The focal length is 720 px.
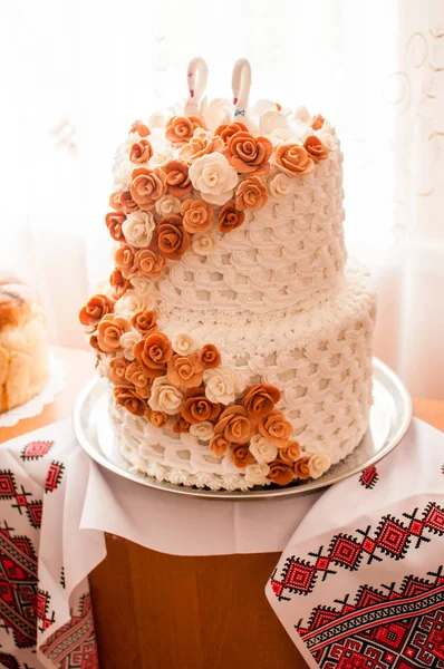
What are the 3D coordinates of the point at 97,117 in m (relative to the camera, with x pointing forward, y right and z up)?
(1.76, -0.31, 0.53)

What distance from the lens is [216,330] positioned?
107 cm

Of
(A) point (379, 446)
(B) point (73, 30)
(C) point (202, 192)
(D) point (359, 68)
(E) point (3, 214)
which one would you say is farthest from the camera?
(E) point (3, 214)

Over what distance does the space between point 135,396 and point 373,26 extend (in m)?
0.89

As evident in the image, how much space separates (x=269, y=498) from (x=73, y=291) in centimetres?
113

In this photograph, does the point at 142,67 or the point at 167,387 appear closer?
the point at 167,387

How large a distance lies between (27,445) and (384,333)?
0.85 metres

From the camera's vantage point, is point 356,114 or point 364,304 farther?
point 356,114

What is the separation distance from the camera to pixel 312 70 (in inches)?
59.3

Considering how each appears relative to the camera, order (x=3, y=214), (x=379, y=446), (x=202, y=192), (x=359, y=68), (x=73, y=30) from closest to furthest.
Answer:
1. (x=202, y=192)
2. (x=379, y=446)
3. (x=359, y=68)
4. (x=73, y=30)
5. (x=3, y=214)

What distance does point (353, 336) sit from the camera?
3.67 ft

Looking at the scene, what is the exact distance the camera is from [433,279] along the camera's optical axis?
157 centimetres

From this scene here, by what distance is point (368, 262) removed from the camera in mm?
1626

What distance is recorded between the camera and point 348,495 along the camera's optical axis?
1135 mm

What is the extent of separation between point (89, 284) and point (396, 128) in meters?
0.91

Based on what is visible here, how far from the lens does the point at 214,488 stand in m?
1.13

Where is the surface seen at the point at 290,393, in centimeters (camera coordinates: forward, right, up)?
(108, 10, -9)

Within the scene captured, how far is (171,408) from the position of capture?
1.08 metres

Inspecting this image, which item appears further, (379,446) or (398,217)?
(398,217)

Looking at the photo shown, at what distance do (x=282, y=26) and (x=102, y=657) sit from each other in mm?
1329

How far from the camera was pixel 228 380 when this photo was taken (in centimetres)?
105

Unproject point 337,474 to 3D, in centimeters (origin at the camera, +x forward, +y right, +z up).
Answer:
(116, 19, -23)

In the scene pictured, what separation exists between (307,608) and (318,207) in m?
0.61
